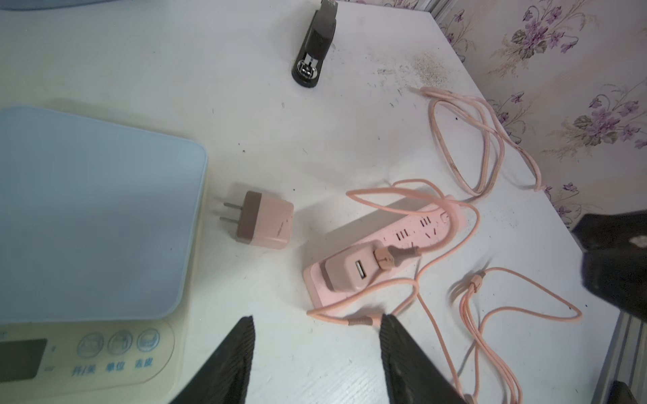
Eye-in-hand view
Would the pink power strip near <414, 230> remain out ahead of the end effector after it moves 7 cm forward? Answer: yes
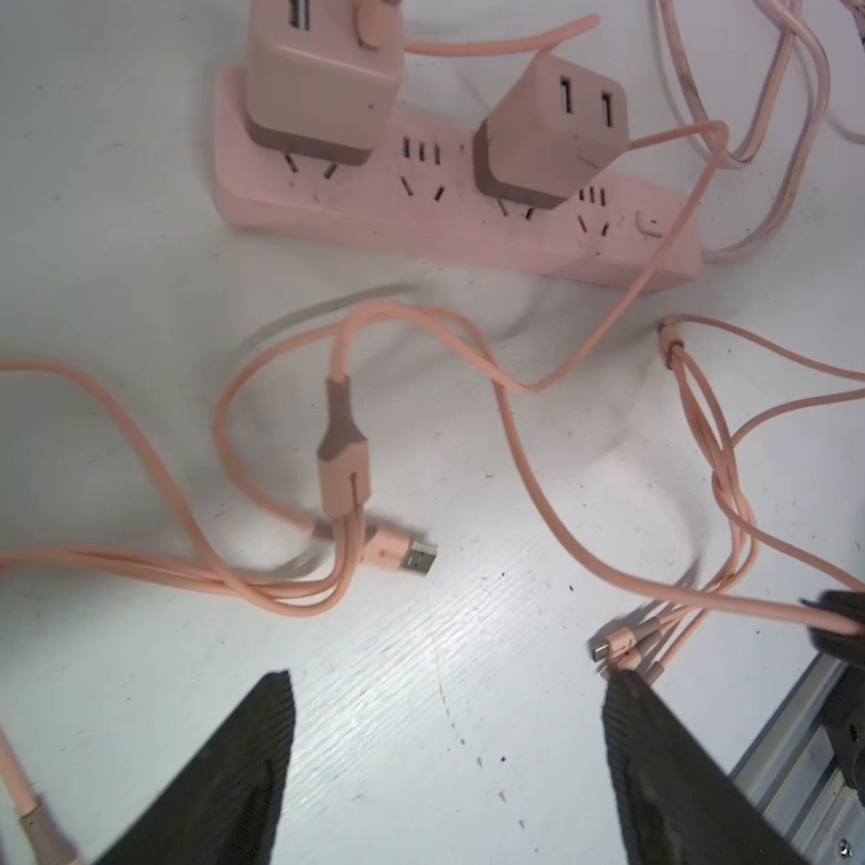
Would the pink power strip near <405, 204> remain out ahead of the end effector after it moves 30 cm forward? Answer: no
